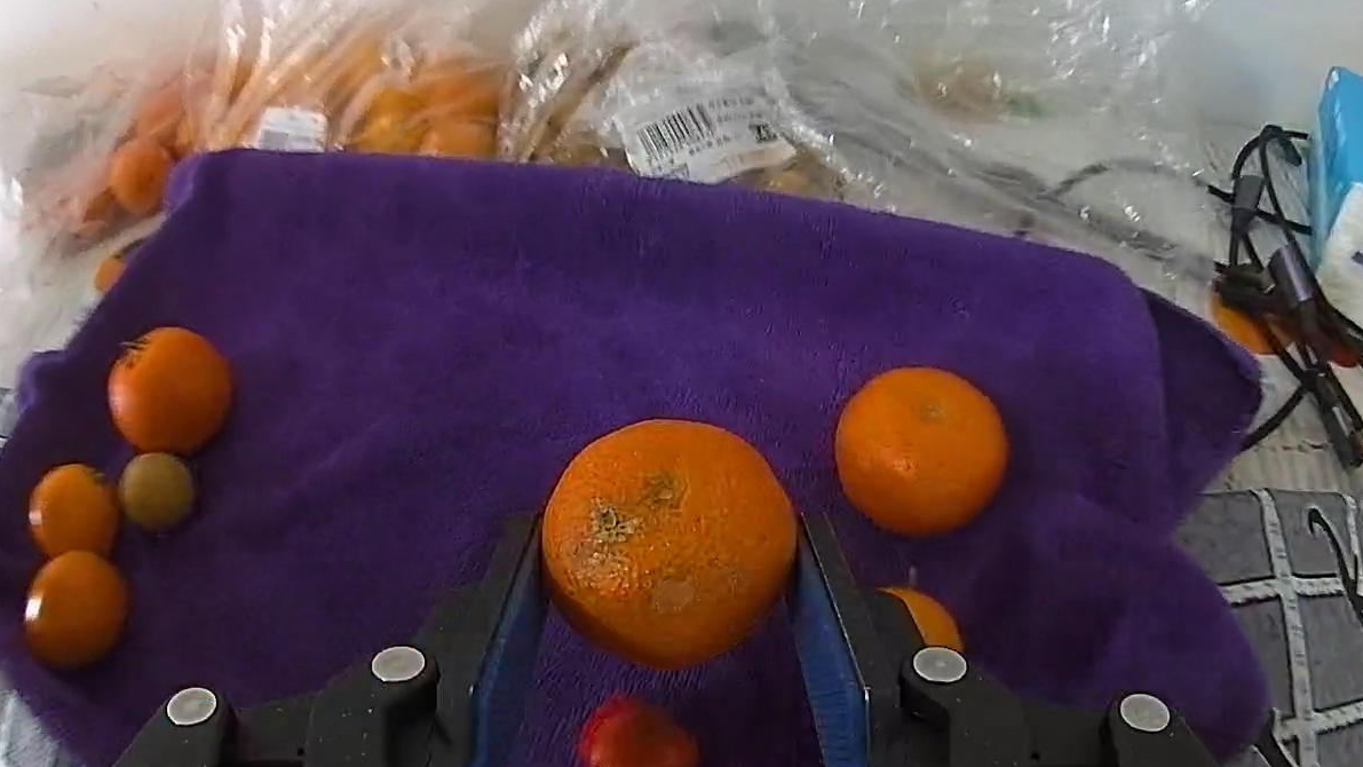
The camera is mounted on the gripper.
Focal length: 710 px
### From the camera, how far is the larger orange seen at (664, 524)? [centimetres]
10.2 centimetres

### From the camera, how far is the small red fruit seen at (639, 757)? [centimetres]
11.8 centimetres

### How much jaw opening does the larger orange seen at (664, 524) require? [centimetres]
4.0 centimetres

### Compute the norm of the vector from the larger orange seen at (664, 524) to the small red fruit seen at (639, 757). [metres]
0.053 metres

